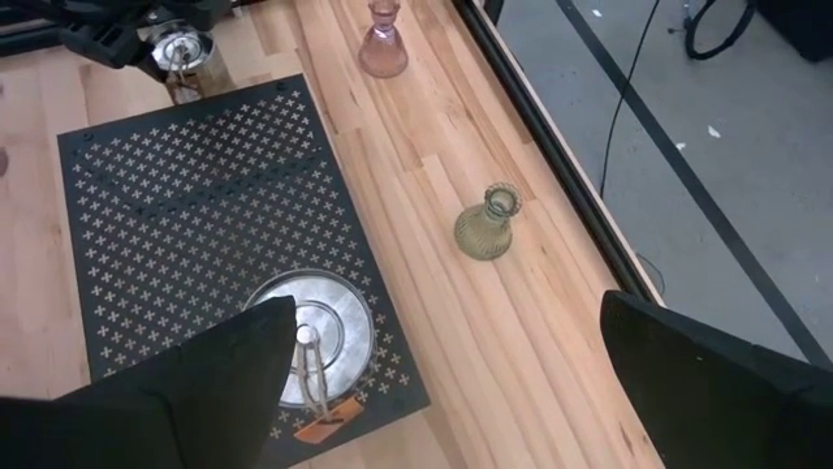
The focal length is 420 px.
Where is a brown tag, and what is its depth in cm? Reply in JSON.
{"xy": [316, 431], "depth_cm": 22.7}
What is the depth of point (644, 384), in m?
0.09
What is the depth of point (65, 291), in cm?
44.4
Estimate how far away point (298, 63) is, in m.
0.58
